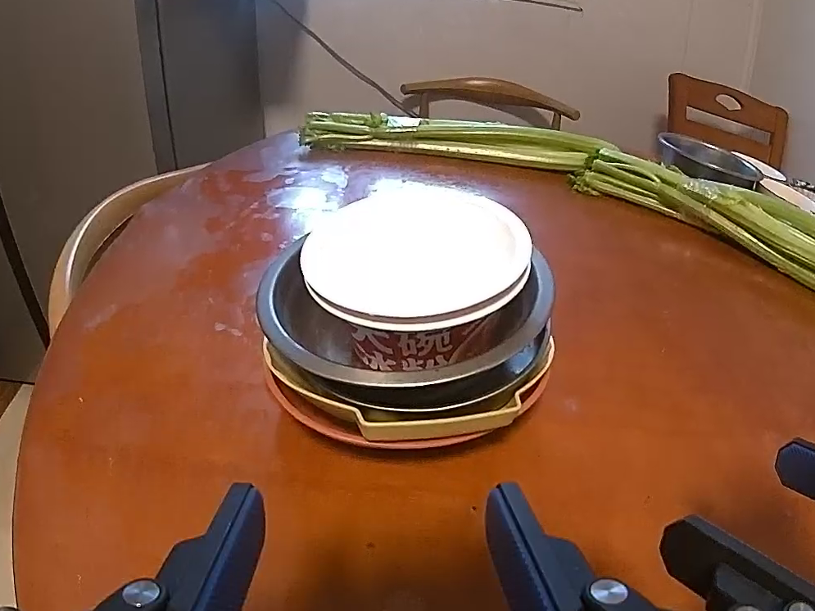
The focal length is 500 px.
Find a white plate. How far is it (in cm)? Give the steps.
Location: (409, 251)
Endpoints: (301, 252), (532, 252)
Size in pixels = 532 - 301 = 231 px
Real size ~ 10.7 cm
Distance from the camera = focal length * real size / size in pixels = 500 * 10.7 / 231 = 23.2 cm
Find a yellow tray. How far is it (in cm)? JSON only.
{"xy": [377, 426], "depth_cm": 20.9}
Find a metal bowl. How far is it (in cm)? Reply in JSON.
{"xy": [304, 333], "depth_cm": 22.3}
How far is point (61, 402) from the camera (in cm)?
26.6
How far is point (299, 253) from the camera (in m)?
0.268
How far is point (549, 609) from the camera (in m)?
0.073
